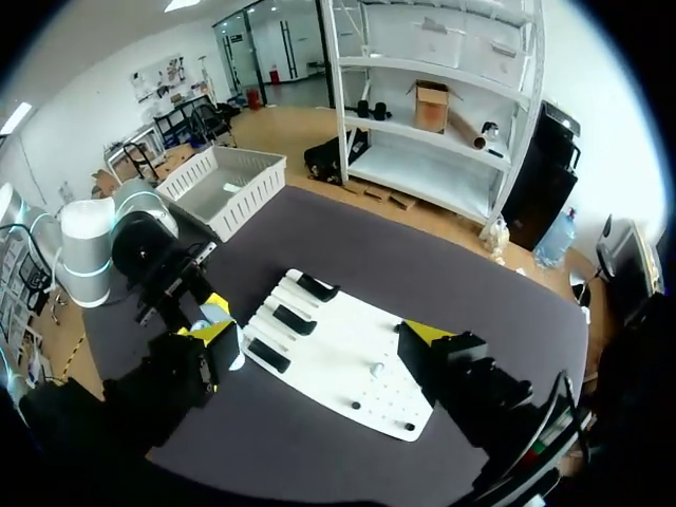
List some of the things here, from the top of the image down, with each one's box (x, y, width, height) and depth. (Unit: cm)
- brown cardboard box: [415, 80, 34, 53], 88.9 cm
- black office chair: [190, 104, 47, 44], 204.5 cm
- brown cardboard tube: [448, 110, 38, 40], 92.5 cm
- white metal shelf: [345, 112, 165, 60], 115.1 cm
- black backpack: [304, 129, 65, 56], 170.8 cm
- brown cardboard box: [155, 144, 39, 37], 233.3 cm
- white metal shelf: [349, 145, 142, 80], 134.8 cm
- white plastic basket: [157, 147, 129, 95], 57.2 cm
- brown cardboard box: [364, 184, 28, 18], 157.3 cm
- brown cardboard box: [390, 191, 27, 19], 150.1 cm
- white perforated board: [243, 269, 190, 173], 26.7 cm

